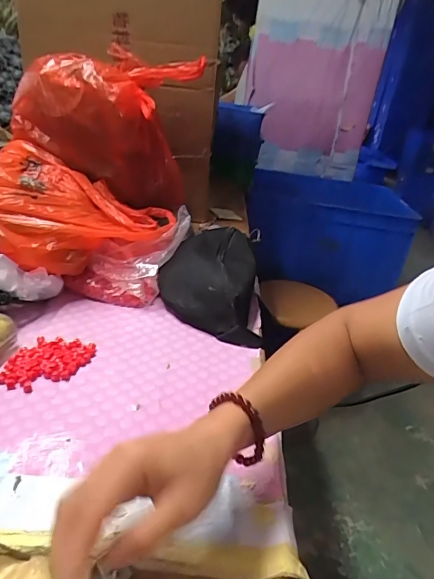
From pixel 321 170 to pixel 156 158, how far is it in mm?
1657

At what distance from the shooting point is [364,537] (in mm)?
1187

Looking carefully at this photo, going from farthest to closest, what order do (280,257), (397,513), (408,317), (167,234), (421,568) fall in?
(280,257) → (397,513) → (421,568) → (167,234) → (408,317)

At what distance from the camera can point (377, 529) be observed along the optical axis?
123.1cm

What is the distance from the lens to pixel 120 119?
0.744 meters

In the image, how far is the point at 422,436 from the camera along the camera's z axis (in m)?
1.600

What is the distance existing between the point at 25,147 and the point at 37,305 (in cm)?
33.8

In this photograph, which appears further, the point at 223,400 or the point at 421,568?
the point at 421,568

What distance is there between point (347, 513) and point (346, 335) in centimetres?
110.1

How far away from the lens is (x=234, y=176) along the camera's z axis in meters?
1.452

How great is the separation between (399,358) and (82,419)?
0.299 metres

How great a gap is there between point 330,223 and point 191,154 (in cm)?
84.3

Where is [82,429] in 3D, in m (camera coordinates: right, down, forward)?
(-0.127, 0.132, 0.410)

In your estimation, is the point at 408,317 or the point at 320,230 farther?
the point at 320,230

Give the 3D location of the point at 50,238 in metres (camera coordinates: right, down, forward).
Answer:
(-0.232, -0.071, 0.603)

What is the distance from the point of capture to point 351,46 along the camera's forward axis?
2.268 meters

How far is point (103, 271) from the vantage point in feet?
2.118

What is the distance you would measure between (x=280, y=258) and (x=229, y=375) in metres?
1.108

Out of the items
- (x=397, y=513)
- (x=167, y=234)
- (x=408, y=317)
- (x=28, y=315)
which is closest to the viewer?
(x=408, y=317)

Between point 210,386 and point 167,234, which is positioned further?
point 167,234

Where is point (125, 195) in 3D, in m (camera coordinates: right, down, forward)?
(-0.175, -0.179, 0.830)

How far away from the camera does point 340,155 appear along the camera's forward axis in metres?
2.385

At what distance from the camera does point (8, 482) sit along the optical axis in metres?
0.351
